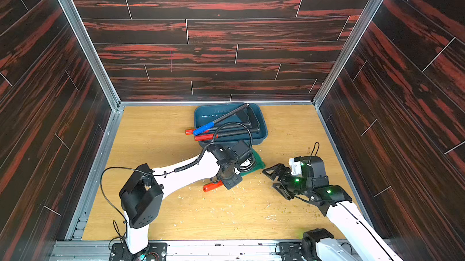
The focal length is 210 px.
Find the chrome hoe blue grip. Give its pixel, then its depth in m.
(205, 128), 0.978 m
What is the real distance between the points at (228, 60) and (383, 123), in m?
0.679
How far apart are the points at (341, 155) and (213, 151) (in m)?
0.803
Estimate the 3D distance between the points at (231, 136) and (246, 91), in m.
0.344
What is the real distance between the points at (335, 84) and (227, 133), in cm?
63.3
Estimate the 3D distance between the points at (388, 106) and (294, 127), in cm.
43.2
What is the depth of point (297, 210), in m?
0.853
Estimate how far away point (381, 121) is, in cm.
80.2
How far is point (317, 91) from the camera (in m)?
1.216
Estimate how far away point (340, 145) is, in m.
1.049
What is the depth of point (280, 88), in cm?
119.2
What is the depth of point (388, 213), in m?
0.777
